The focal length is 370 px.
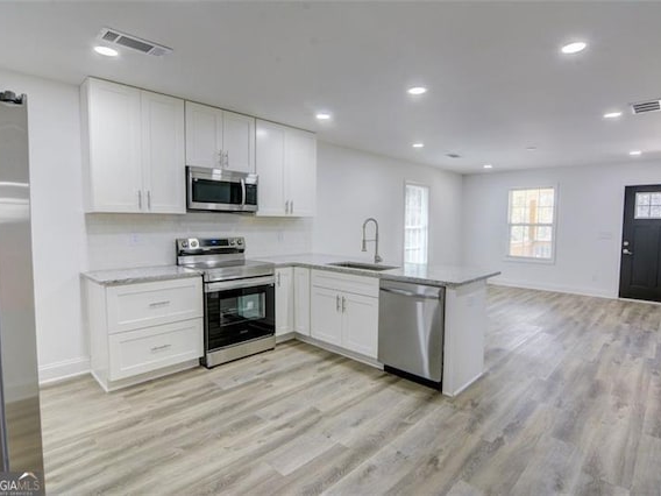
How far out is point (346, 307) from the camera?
12.1ft

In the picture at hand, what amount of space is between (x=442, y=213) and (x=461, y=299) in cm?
534

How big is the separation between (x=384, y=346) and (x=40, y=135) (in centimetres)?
340

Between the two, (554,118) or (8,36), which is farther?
(554,118)

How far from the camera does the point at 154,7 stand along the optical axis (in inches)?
80.4

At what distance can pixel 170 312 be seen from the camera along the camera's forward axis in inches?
128

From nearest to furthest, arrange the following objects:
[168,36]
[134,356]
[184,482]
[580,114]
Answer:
[184,482] → [168,36] → [134,356] → [580,114]

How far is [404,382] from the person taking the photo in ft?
10.5

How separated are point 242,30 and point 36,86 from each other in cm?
203

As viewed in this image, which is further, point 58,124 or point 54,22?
point 58,124

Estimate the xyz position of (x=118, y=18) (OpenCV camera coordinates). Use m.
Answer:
(-1.21, -1.31, 2.16)

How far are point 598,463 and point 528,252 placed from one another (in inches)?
247

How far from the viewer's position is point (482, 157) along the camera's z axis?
6.35 meters

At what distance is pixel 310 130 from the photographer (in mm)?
4709

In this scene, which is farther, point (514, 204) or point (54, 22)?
point (514, 204)

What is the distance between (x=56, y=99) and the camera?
3186mm

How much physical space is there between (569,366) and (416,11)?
3.43 m

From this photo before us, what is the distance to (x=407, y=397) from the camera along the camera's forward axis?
9.65 feet

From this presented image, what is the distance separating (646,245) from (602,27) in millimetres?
5854

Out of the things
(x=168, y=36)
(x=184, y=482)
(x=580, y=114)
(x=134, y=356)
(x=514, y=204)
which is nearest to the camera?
(x=184, y=482)

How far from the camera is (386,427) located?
2515mm

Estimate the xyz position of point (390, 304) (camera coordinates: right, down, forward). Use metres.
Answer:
(0.53, 0.50, 3.26)

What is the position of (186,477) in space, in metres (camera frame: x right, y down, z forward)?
(-0.77, 1.24, 2.03)
